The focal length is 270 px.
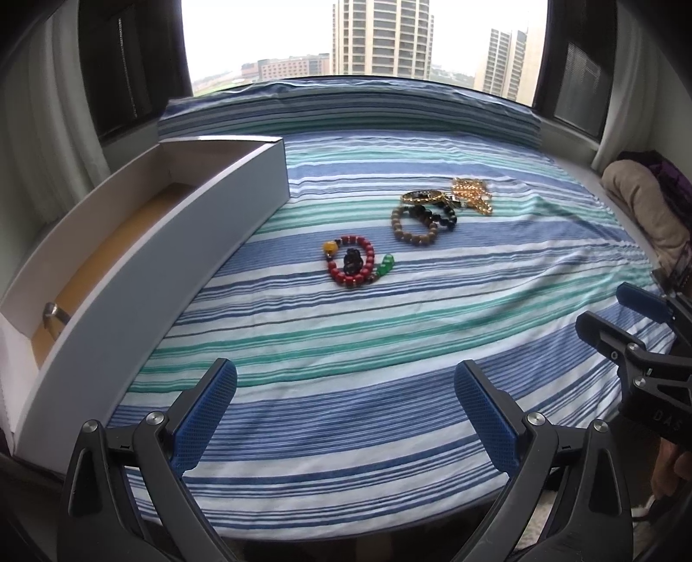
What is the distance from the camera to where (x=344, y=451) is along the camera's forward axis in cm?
17.8

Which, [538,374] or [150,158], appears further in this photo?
[150,158]

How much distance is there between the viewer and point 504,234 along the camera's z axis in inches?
13.57

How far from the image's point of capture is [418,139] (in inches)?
22.53

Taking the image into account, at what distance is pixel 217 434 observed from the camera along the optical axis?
17.9 centimetres

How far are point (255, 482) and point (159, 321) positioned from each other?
18.0cm

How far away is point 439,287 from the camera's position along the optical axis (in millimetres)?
281

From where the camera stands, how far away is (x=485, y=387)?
8.6 cm

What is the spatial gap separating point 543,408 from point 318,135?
0.667 meters

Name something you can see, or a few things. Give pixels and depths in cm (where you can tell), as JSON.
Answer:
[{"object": "brown bead bracelet", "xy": [411, 224]}, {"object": "beige cushion", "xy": [644, 202]}, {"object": "gold chain", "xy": [472, 194]}, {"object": "red bead bracelet", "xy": [351, 260]}, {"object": "dark bead bracelet", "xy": [441, 215]}, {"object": "striped cloth", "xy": [389, 337], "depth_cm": 24.3}]

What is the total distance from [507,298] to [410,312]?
0.121m

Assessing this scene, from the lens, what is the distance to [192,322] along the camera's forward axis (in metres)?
0.249

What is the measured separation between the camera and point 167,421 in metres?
0.064

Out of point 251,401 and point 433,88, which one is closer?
point 251,401

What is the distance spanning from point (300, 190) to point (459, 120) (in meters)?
0.561

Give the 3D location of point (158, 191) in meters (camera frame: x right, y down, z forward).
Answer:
(-0.382, -0.195, 0.428)

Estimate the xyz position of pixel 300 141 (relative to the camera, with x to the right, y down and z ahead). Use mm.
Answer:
(-100, -335, 548)

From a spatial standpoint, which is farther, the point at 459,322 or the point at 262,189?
the point at 262,189
